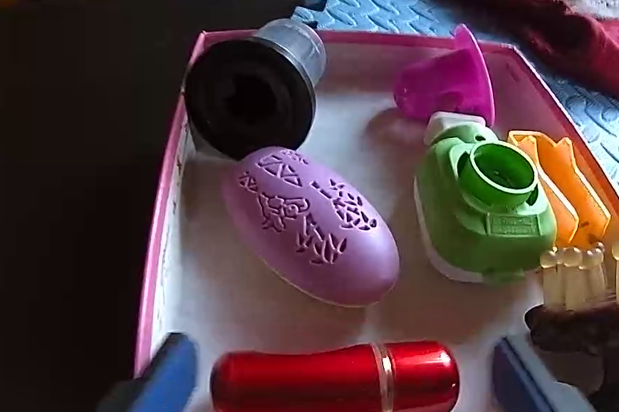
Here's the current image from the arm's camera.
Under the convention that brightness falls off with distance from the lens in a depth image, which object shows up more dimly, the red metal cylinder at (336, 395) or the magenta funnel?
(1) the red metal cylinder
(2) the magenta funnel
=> 2
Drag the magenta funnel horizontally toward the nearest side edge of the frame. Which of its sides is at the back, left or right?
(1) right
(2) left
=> 2
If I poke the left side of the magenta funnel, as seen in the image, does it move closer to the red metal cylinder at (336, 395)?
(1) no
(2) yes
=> 1
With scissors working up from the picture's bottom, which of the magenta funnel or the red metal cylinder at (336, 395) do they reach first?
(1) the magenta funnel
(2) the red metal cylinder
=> 2
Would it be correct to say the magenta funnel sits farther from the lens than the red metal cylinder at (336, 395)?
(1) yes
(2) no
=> 1
